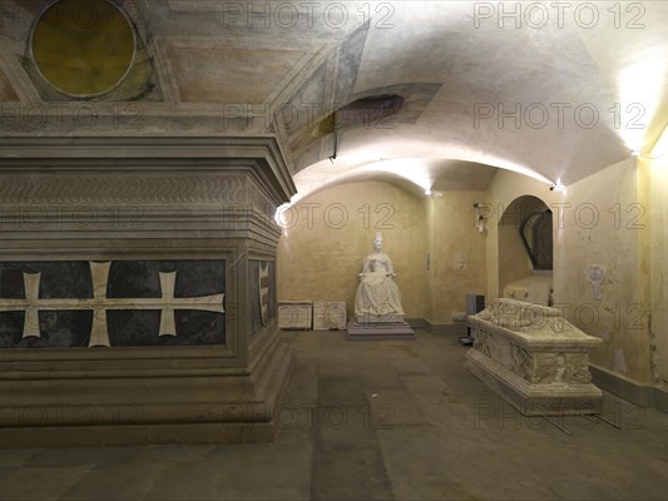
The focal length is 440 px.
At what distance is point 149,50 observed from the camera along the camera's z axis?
3494mm

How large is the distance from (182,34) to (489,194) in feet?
25.5

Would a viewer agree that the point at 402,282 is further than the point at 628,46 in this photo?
Yes

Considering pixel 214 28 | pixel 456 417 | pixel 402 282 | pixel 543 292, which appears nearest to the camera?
pixel 214 28

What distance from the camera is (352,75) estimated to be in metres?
4.16

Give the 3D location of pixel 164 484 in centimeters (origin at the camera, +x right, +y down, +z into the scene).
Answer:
(-108, 150, 287)

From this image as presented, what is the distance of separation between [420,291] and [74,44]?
893 cm

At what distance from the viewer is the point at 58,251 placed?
3716mm

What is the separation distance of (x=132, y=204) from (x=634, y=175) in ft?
16.3

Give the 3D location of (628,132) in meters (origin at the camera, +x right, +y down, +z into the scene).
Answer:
(3.03, -1.22, 4.49)

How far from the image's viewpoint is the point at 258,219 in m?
4.15

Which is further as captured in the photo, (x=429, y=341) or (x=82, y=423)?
(x=429, y=341)

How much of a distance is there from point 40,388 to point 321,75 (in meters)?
3.48

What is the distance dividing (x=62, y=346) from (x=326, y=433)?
7.59ft

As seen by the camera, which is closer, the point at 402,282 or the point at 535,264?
the point at 535,264

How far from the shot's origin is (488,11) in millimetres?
3371

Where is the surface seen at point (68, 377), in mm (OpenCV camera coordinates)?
(-2150, 1031, 3660)

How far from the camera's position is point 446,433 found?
3750 mm

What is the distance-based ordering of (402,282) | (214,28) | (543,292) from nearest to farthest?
(214,28) → (543,292) → (402,282)

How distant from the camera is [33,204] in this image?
3.68 m

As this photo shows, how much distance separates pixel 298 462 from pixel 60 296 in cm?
238

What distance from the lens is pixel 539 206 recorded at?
8.50m

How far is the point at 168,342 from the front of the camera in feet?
12.4
